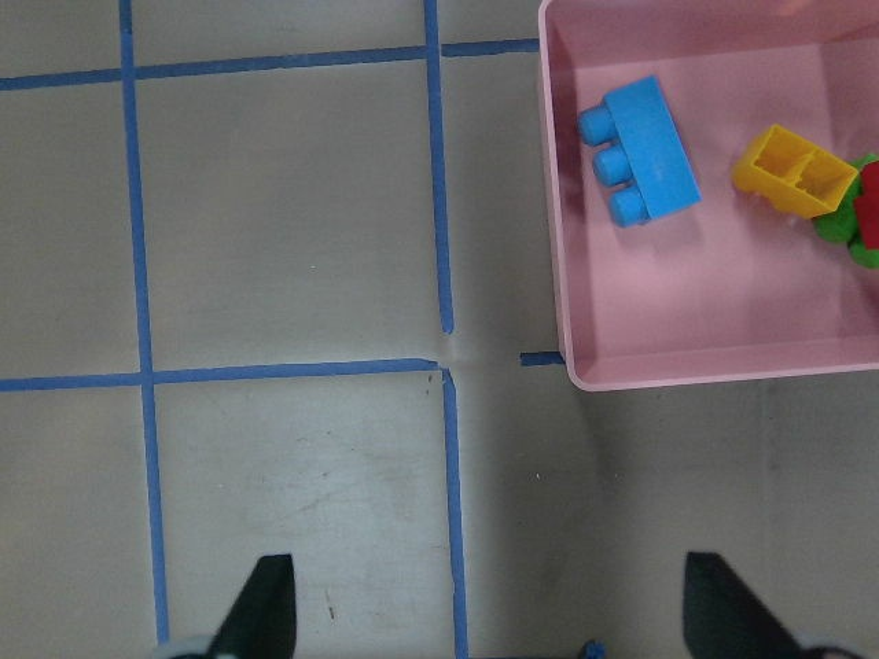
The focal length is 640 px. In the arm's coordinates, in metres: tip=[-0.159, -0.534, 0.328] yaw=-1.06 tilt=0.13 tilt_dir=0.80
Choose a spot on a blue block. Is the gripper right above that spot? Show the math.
Blue block: at (646, 158)
Where the gripper would land: (479, 410)
Offset right in the image ≈ 0.120 m
Offset up in the image ≈ 0.181 m
Image right, in the arm's axes = (cos(yaw), sin(yaw)) = (cos(-1.06), sin(-1.06)) = (0.489, -0.872)
Image up, in the arm's axes = (-sin(yaw), cos(yaw)) = (0.872, 0.489)
Move = offset right * image right + offset up * image up = 0.120 * (0.489, -0.872) + 0.181 * (0.872, 0.489) = (0.217, -0.016) m
Target = tip + move = (-0.159, -0.534) + (0.217, -0.016) = (0.058, -0.550) m
Length of the move = sqrt(0.217^2 + (-0.016)^2) = 0.218 m
Lined up (within 0.02 m)? 0.218 >= 0.02, so no
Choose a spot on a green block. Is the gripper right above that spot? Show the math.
Green block: at (838, 227)
Where the gripper would land: (479, 410)
Offset right in the image ≈ 0.255 m
Offset up in the image ≈ 0.130 m
Image right, in the arm's axes = (cos(yaw), sin(yaw)) = (cos(-1.06), sin(-1.06)) = (0.489, -0.872)
Image up, in the arm's axes = (-sin(yaw), cos(yaw)) = (0.872, 0.489)
Move = offset right * image right + offset up * image up = 0.255 * (0.489, -0.872) + 0.130 * (0.872, 0.489) = (0.238, -0.159) m
Target = tip + move = (-0.159, -0.534) + (0.238, -0.159) = (0.079, -0.693) m
Length of the move = sqrt(0.238^2 + (-0.159)^2) = 0.286 m
Lined up (within 0.02 m)? 0.286 >= 0.02, so no
